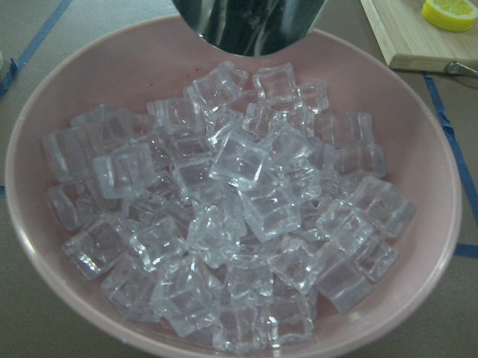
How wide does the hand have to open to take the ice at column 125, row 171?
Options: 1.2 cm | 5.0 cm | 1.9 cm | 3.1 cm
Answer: 3.1 cm
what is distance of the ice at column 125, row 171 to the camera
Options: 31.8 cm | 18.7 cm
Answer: 18.7 cm
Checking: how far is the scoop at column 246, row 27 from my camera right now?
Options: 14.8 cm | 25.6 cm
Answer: 14.8 cm
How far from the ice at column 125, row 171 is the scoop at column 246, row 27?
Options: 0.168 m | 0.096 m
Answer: 0.096 m
